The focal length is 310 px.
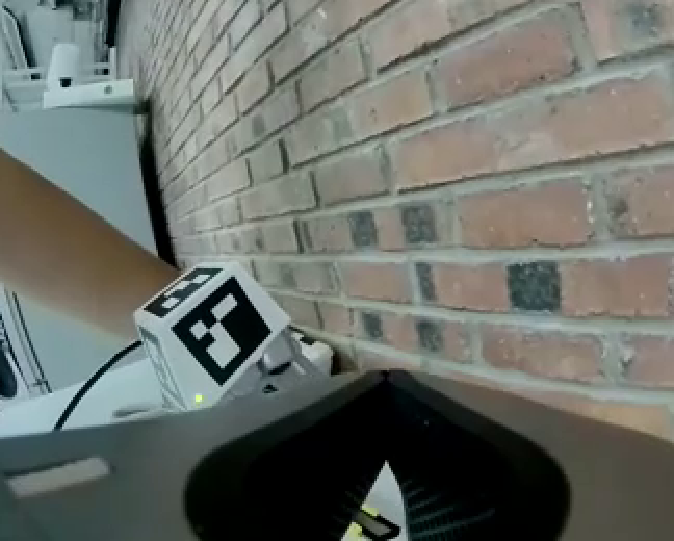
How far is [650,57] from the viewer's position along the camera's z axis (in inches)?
4.03

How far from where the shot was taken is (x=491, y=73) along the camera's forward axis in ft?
0.61

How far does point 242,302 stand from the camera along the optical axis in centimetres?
22.1

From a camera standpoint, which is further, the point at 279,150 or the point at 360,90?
the point at 279,150

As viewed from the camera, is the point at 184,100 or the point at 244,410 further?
the point at 184,100

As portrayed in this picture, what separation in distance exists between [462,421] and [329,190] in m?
0.33

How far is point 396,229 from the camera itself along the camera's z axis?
0.31 metres

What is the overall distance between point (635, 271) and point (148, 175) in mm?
1561

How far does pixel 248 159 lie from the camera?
508 mm

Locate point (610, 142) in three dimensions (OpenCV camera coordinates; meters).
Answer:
(0.172, -0.077, 0.142)

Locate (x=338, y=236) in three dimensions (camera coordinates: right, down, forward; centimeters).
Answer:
(0.1, -4.2, 38.5)

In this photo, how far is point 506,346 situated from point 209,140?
0.65 meters

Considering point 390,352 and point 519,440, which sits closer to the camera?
point 519,440

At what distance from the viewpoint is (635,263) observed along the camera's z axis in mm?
153

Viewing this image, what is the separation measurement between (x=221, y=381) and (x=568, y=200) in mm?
264

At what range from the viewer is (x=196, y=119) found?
65.7cm

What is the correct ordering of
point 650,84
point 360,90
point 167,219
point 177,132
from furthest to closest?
point 167,219 → point 177,132 → point 360,90 → point 650,84

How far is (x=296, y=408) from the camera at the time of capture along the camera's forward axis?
0.09 metres

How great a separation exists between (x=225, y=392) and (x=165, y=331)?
60 mm

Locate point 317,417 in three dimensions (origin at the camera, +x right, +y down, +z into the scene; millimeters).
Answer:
(-6, 38, 81)

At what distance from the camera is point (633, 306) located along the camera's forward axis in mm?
162

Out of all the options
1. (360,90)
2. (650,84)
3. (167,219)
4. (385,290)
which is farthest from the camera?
(167,219)

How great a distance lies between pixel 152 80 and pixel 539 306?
4.242 feet
